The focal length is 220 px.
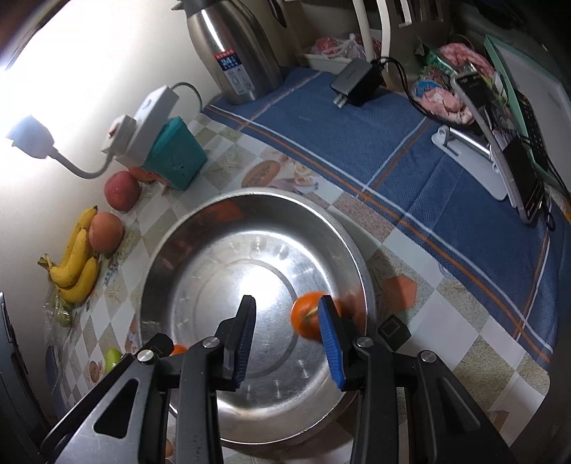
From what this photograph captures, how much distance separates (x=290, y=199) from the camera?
0.590 ft

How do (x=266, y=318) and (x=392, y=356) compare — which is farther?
(x=266, y=318)

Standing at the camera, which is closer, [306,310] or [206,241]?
[306,310]

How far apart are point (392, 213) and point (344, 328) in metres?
0.135

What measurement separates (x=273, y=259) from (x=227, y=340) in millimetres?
123

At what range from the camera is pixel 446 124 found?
0.584 ft

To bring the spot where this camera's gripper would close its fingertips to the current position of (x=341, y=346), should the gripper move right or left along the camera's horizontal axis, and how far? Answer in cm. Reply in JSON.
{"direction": "right", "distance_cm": 2.0}

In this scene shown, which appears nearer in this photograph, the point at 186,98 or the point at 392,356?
the point at 392,356

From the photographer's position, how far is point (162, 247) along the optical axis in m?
0.213

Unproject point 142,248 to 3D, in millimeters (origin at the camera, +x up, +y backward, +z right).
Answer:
(-5, -272, -209)

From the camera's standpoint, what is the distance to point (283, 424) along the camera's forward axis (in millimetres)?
127

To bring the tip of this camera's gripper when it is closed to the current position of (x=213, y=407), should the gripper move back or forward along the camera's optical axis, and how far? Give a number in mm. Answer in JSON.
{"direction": "back", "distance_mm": 80}

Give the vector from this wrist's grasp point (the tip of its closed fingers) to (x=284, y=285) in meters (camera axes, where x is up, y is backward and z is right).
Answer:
(0.002, -0.060, -0.001)

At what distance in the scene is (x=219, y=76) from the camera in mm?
294

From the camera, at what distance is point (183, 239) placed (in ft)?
0.721

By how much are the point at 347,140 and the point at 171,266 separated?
0.248 m

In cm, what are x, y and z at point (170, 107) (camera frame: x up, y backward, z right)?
(18.0, -21.5, -14.9)

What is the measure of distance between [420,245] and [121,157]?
12.85 inches

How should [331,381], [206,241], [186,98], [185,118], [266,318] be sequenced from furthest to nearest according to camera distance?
[185,118] > [186,98] > [206,241] > [266,318] > [331,381]

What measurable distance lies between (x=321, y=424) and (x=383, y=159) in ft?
0.806

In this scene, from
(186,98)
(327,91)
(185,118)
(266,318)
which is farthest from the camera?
(185,118)

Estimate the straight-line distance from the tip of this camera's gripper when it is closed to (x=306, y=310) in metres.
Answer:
0.022

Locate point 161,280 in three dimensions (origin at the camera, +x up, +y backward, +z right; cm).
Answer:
(-3.8, -21.4, -13.7)

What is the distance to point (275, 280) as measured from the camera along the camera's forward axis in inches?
7.61

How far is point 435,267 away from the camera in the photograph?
15.0 cm

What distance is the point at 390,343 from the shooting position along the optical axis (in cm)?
14.2

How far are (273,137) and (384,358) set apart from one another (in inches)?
11.00
